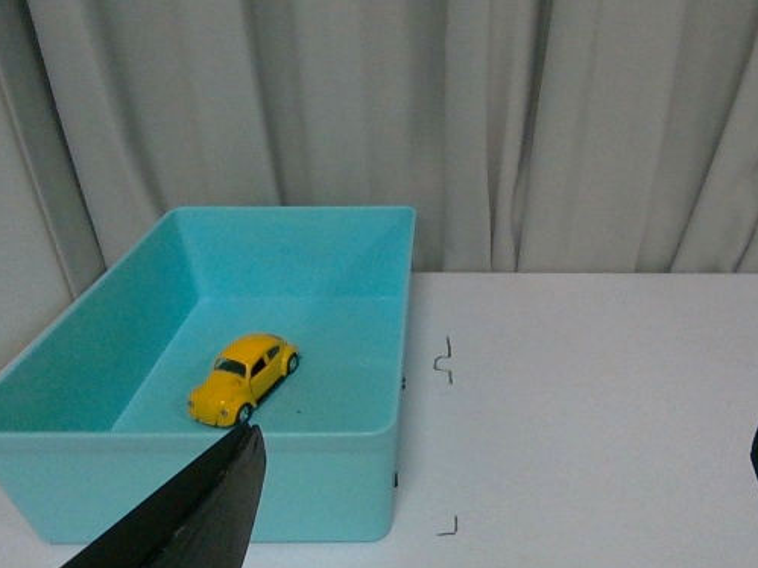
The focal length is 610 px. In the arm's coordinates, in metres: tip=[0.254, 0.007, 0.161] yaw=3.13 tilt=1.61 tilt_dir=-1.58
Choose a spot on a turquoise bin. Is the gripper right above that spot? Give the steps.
Turquoise bin: pixel (341, 491)
Spot straight below the gripper: below the picture
Gap right in the picture ~ -0.064 m
Gap up in the picture ~ 0.182 m
Picture right, in the arm's axes = (cos(yaw), sin(yaw)) = (cos(3.13), sin(3.13)) = (-1.000, 0.012)
Picture up, in the arm's axes = (-sin(yaw), cos(yaw)) = (-0.012, -1.000)
Move = gap right * picture right + gap up * picture up = -0.064 * (-1.000, 0.012) + 0.182 * (-0.012, -1.000) = (0.062, -0.183) m
Target = tip + move = (0.254, 0.007) + (0.062, -0.183) = (0.316, -0.176) m
Length of the move = sqrt(0.062**2 + (-0.183)**2) = 0.193 m
Lined up (within 0.02 m)? 0.193 >= 0.02, so no
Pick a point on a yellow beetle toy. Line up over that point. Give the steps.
Yellow beetle toy: pixel (243, 377)
Spot straight below the gripper: below the picture
Gap right in the picture ~ -0.153 m
Gap up in the picture ~ 0.293 m
Picture right, in the arm's axes = (cos(yaw), sin(yaw)) = (cos(3.13), sin(3.13)) = (-1.000, 0.012)
Picture up, in the arm's axes = (-sin(yaw), cos(yaw)) = (-0.012, -1.000)
Move = gap right * picture right + gap up * picture up = -0.153 * (-1.000, 0.012) + 0.293 * (-0.012, -1.000) = (0.149, -0.295) m
Target = tip + move = (0.254, 0.007) + (0.149, -0.295) = (0.403, -0.288) m
Length of the move = sqrt(0.149**2 + (-0.295)**2) = 0.330 m
Lined up to begin with (within 0.02 m)? 0.330 >= 0.02, so no
